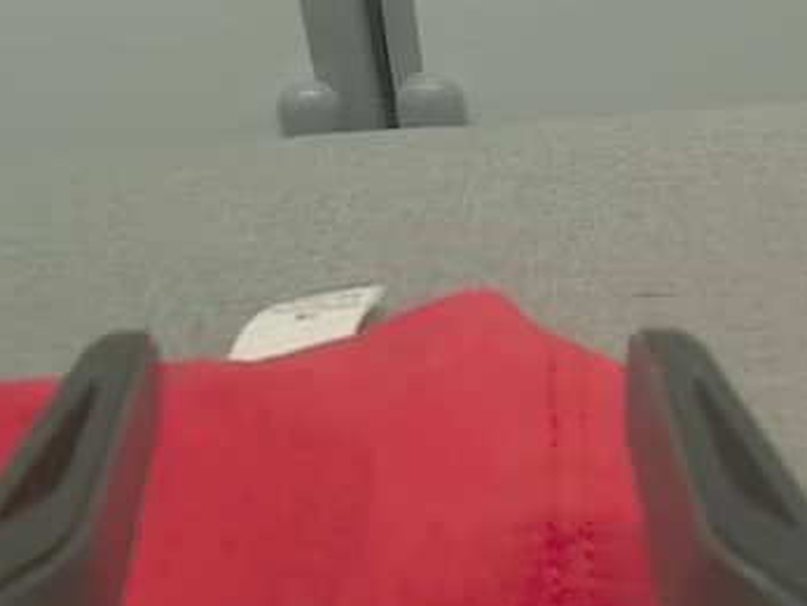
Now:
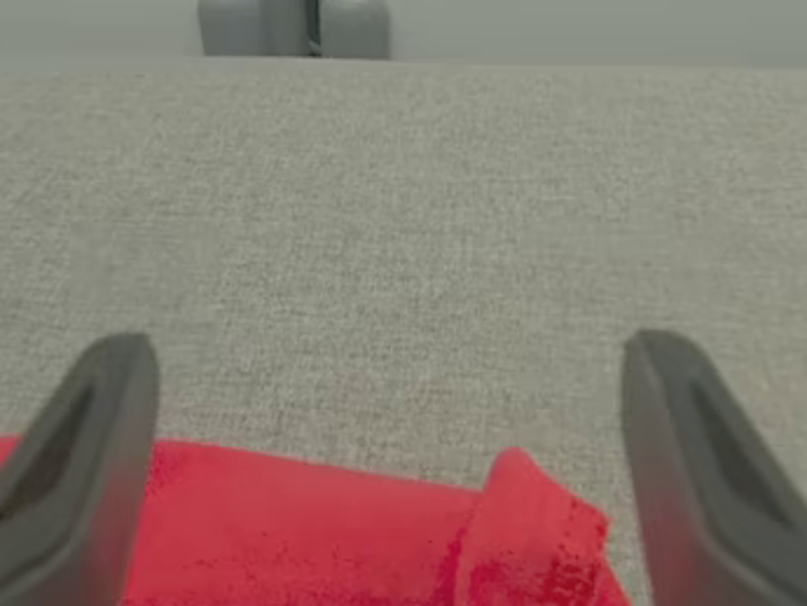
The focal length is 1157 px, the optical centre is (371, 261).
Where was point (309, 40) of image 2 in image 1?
[387, 125]
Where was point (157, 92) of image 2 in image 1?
[239, 168]
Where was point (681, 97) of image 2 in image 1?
[759, 129]
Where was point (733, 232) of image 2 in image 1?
out of view
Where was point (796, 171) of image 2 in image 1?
out of view
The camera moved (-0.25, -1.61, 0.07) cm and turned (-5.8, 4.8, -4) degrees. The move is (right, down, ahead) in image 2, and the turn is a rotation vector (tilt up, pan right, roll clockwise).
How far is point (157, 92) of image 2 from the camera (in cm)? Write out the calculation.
In image 1: (239, 168)
Lens distortion: small
With the camera's turn undone = (239, 168) rotated by (5.8, -4.8, 4) degrees = (148, 34)
Disparity in y = 34 - 92 = -58 px
Pixels from centre = 34 - 261 = -227 px
Depth = (focal length * move down - pixels from centre * move ahead) / disparity = (1157 * (-1.61) - (-227) * 0.07) / (-58) = (-1862.77 - (-15.89)) / (-58) = -1846.88 / (-58) = 31.8 cm
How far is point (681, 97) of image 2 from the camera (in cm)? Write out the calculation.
In image 1: (759, 129)
Lens distortion: small
With the camera's turn undone = (759, 129) rotated by (5.8, -4.8, 4) degrees = (671, 37)
Disparity in y = 37 - 97 = -60 px
Pixels from centre = 37 - 261 = -224 px
Depth = (focal length * move down - pixels from centre * move ahead) / disparity = (1157 * (-1.61) - (-224) * 0.07) / (-60) = (-1862.77 - (-15.68)) / (-60) = -1847.09 / (-60) = 30.8 cm
